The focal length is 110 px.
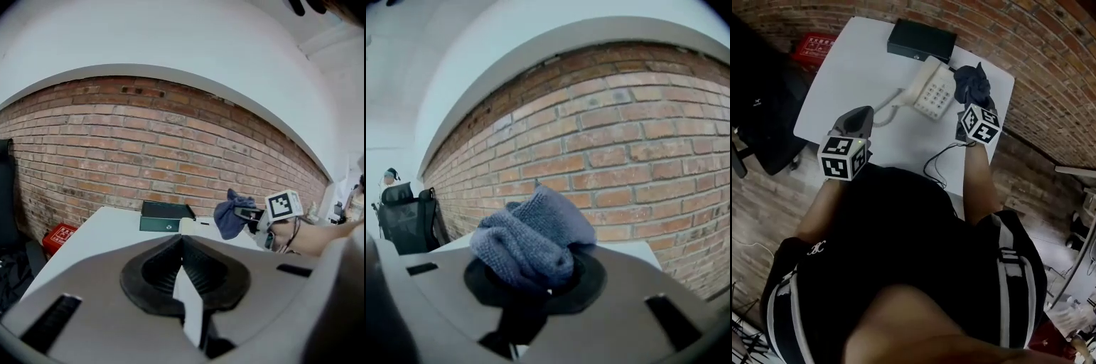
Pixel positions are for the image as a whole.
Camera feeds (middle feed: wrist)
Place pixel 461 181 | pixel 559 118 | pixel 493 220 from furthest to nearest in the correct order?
pixel 461 181, pixel 559 118, pixel 493 220

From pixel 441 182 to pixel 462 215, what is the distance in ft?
1.707

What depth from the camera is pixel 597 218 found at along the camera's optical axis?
321 millimetres

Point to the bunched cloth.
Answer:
(532, 238)

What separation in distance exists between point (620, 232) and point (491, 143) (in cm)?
62.6

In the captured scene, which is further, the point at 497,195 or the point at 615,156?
the point at 497,195

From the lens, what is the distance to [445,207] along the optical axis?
82.2 centimetres

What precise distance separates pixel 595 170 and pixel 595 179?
2.3cm

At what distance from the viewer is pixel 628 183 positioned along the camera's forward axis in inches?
10.96

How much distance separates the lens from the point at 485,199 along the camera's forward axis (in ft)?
1.688

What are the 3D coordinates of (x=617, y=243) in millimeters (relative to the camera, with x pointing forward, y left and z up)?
(301, -234, -203)

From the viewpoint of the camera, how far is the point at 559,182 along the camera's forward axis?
356mm

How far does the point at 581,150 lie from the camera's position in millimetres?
319

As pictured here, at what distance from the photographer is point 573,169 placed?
13.11 inches

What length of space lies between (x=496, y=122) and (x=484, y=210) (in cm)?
47.1

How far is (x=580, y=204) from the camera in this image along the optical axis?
338 millimetres

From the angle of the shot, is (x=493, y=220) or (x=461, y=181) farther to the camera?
(x=461, y=181)

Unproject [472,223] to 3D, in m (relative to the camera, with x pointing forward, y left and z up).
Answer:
(0.611, 0.519, -0.292)
